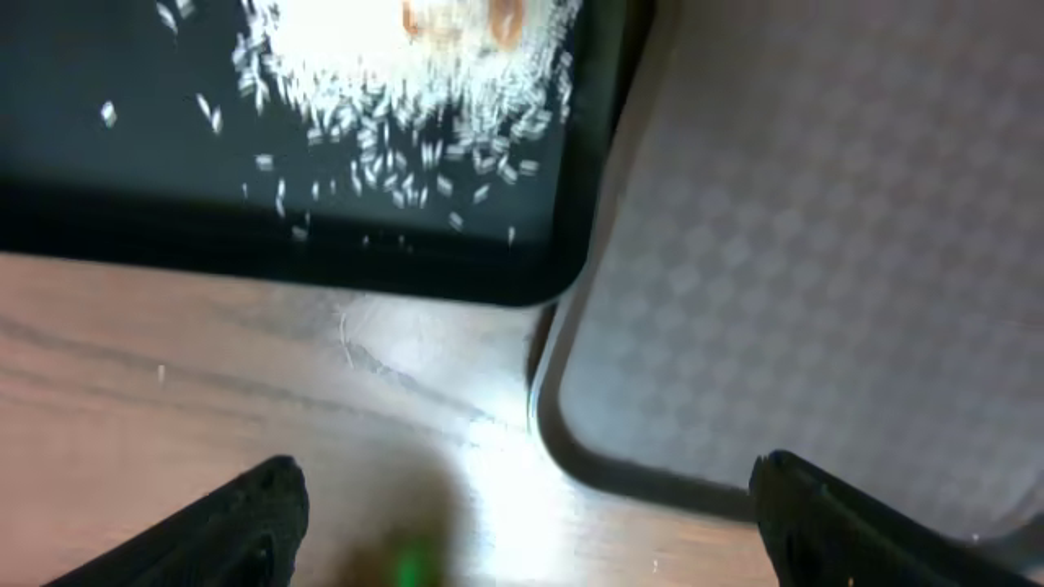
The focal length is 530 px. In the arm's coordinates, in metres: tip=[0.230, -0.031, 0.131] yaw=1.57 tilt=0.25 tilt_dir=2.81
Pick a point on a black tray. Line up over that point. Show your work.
Black tray: at (82, 51)
Spot straight below the gripper: (496, 301)
Error right in the picture ~ -0.153 m
Error up in the picture ~ 0.098 m
Picture right, in the arm's axes = (cos(yaw), sin(yaw)) = (cos(1.57), sin(1.57)) = (0.001, 1.000)
Picture up, in the arm's axes = (-sin(yaw), cos(yaw)) = (-1.000, 0.001)
Move = error right * picture right + error up * picture up = -0.153 * (0.001, 1.000) + 0.098 * (-1.000, 0.001) = (-0.098, -0.153) m
Target = tip + move = (0.230, -0.031) + (-0.098, -0.153) = (0.132, -0.184) m
Length of the move = sqrt((-0.098)**2 + (-0.153)**2) = 0.182 m
Lined up before moving (within 0.02 m)? 0.182 >= 0.02, so no
